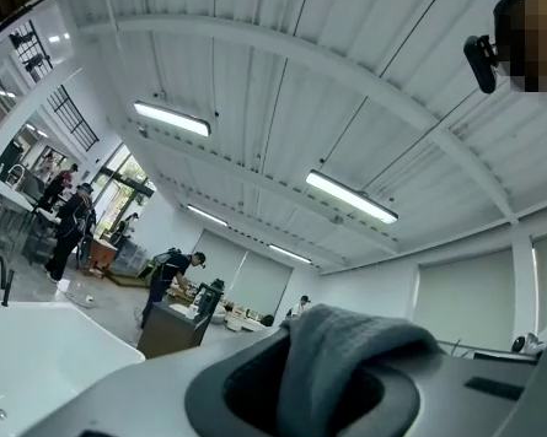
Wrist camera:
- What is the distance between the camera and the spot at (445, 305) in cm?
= 175
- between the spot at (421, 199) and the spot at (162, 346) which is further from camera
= spot at (421, 199)
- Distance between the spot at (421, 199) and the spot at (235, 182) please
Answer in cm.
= 300
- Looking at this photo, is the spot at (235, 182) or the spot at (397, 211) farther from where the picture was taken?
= spot at (235, 182)
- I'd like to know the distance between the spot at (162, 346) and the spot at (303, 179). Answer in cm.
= 260
